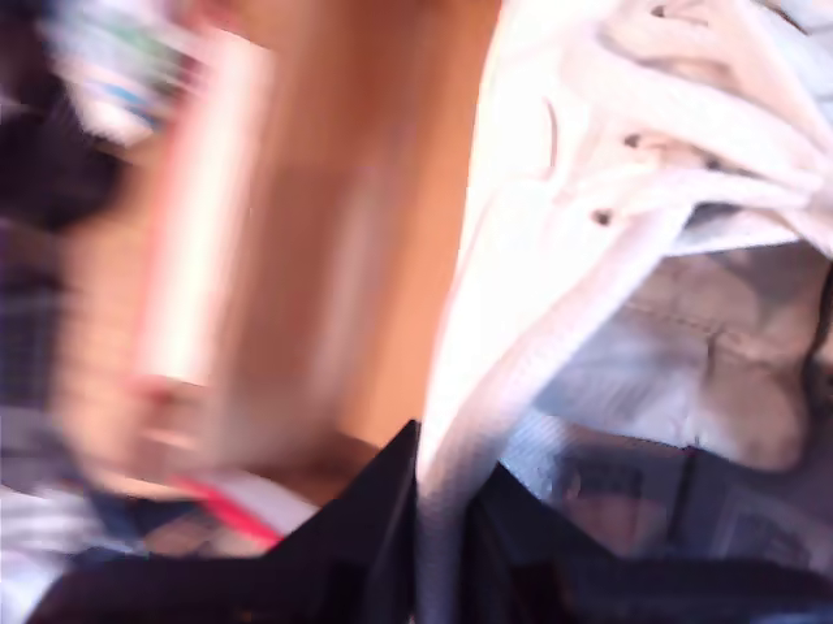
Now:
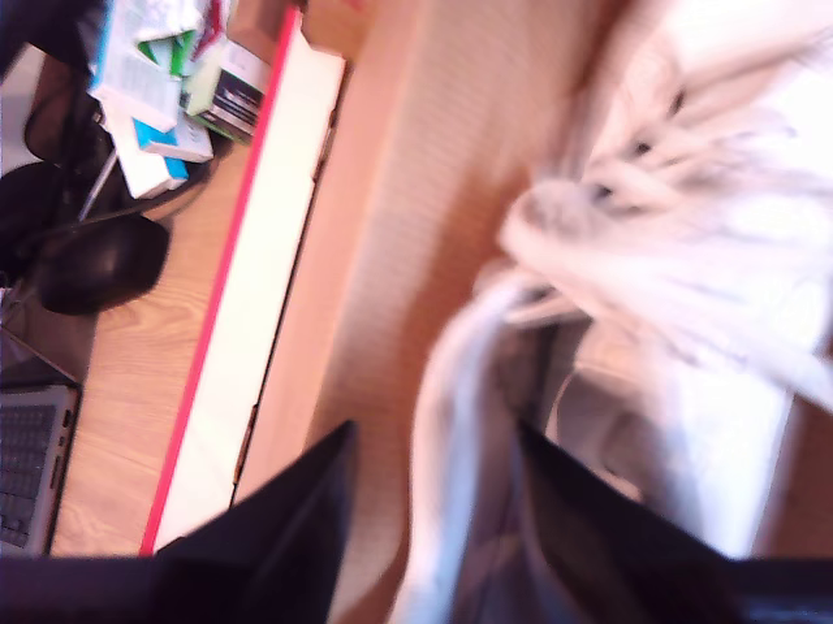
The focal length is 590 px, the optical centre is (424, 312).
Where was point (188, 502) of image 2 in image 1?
[170, 354]
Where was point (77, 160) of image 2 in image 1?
[57, 106]
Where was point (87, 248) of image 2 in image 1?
[77, 182]
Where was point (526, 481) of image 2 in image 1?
on the gripper
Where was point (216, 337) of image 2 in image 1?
[185, 247]
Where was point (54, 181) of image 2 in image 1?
[36, 123]
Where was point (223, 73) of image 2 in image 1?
[182, 54]
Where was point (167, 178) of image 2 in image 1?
[140, 129]
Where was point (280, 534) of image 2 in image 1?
on the gripper
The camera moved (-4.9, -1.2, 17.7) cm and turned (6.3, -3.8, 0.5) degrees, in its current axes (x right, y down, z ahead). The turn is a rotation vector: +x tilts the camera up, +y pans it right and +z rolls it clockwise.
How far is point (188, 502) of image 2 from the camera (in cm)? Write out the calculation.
Same point in image 1: (170, 354)
Lens distortion: small
Corrected for the turn = (170, 354) rotated by (-6.3, 3.8, -0.5) degrees = (213, 420)
Shift in y = 420 - 502 = -82 px
Pixels from centre = 420 - 312 = 108 px
Depth = (focal length * move down - pixels from centre * move ahead) / shift = (590 * (-1.2) - 108 * 17.7) / (-82) = (-708 - 1911.6) / (-82) = -2619.6 / (-82) = 31.9 cm
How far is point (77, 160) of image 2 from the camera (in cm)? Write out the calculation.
Same point in image 1: (57, 106)
Lens distortion: small
Corrected for the turn = (57, 106) rotated by (-6.3, 3.8, -0.5) degrees = (118, 185)
Shift in x = 118 - 77 = 41 px
Pixels from centre = 118 - 424 = -306 px
Depth = (focal length * move right - pixels from centre * move ahead) / shift = (590 * (-4.9) - (-306) * 17.7) / 41 = (-2891 - (-5416.2)) / 41 = 2525.2 / 41 = 61.6 cm
